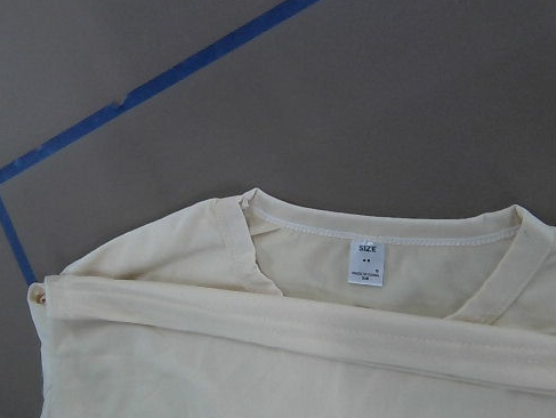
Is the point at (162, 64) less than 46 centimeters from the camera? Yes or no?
Yes
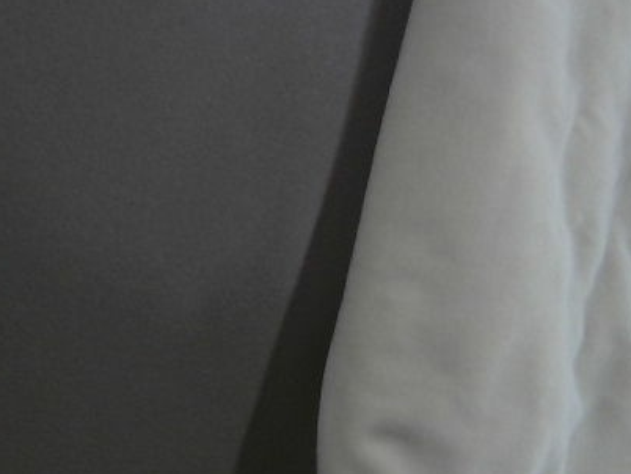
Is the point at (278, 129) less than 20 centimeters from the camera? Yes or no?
Yes
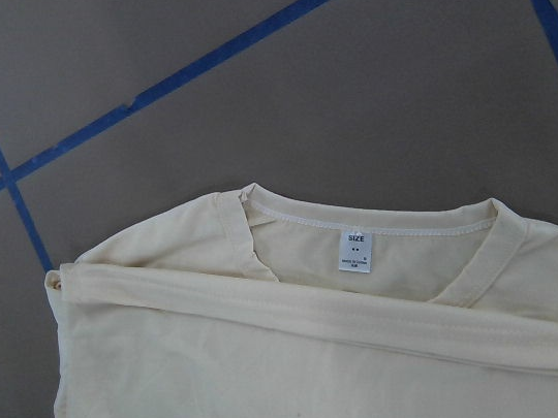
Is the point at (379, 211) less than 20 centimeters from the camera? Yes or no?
No
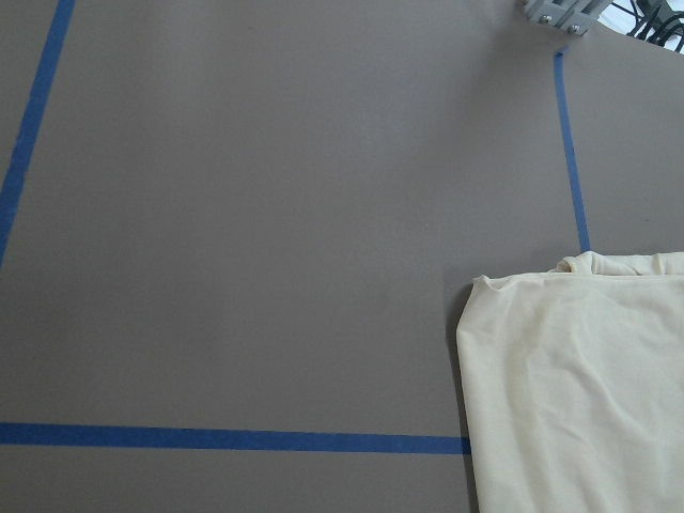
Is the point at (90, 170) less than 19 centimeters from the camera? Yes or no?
No
